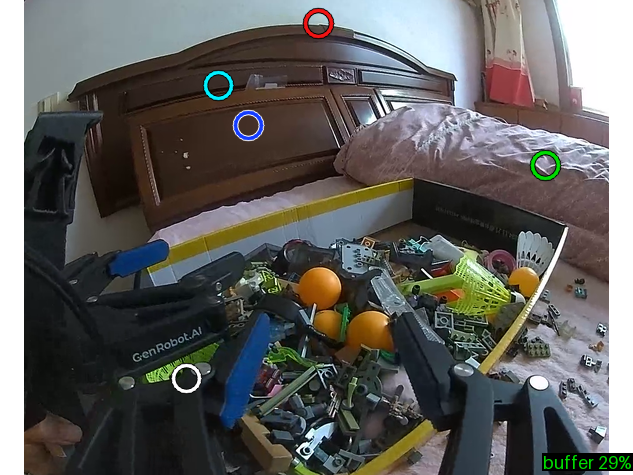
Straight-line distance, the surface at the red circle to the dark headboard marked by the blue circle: 64.4 centimetres.
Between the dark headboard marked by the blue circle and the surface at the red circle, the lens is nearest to the dark headboard marked by the blue circle.
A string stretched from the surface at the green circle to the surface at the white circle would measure 64.6 centimetres.
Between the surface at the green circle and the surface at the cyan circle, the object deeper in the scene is the surface at the cyan circle.
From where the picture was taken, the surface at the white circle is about 6.9 centimetres away.
